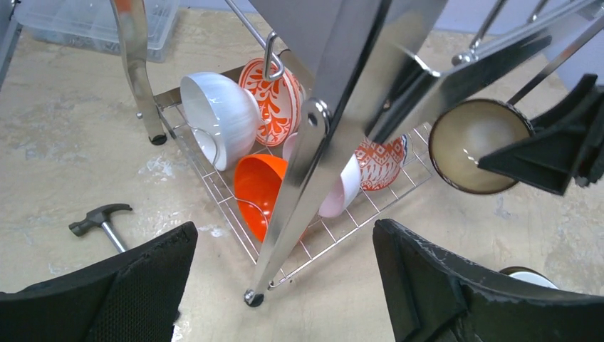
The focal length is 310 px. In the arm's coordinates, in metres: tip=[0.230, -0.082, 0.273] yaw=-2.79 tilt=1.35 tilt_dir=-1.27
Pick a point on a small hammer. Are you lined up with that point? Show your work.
Small hammer: at (97, 216)
Spot straight below the gripper: (290, 225)
Gap right in the picture ≈ -0.195 m
Gap up in the picture ≈ 0.082 m
Picture right, in the arm's axes = (cos(yaw), sin(yaw)) = (cos(-2.79), sin(-2.79)) = (-0.939, -0.344)
Picture up, in the arm's axes = (-sin(yaw), cos(yaw)) = (0.344, -0.939)
Move = gap right × picture right + gap up × picture up = -0.195 × (-0.939, -0.344) + 0.082 × (0.344, -0.939) = (0.211, -0.010) m
Goal = tip + move = (0.230, -0.082) + (0.211, -0.010) = (0.441, -0.092) m
Length of the move = √(0.211² + (-0.010)²) = 0.211 m
Lined up (within 0.02 m)? 0.211 ≥ 0.02, so no
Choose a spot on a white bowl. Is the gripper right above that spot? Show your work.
White bowl: at (221, 105)
Spot straight below the gripper: (290, 225)
Gap right in the picture ≈ -0.058 m
Gap up in the picture ≈ 0.170 m
Picture right, in the arm's axes = (cos(yaw), sin(yaw)) = (cos(-2.79), sin(-2.79)) = (-0.939, -0.344)
Picture up, in the arm's axes = (-sin(yaw), cos(yaw)) = (0.344, -0.939)
Move = gap right × picture right + gap up × picture up = -0.058 × (-0.939, -0.344) + 0.170 × (0.344, -0.939) = (0.113, -0.140) m
Goal = tip + move = (0.230, -0.082) + (0.113, -0.140) = (0.343, -0.222) m
Length of the move = √(0.113² + (-0.140)²) = 0.180 m
Lined up (within 0.02 m)? 0.180 ≥ 0.02, so no
